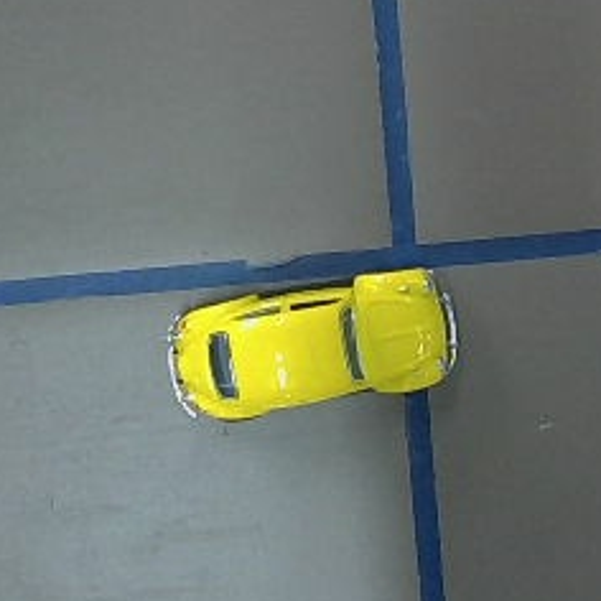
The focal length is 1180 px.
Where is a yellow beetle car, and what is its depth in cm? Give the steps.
Pixel: (253, 357)
Edge pixels: (172, 369), (454, 322)
Apparent size = √((454 - 172)² + (369 - 322)²) = 286 px
True size ≈ 11.2 cm
Depth = focal length × true size / apparent size = 1180 × 11.2 / 286 = 46.2 cm
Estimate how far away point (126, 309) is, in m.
0.477
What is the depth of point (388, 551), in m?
0.484
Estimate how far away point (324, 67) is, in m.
0.472
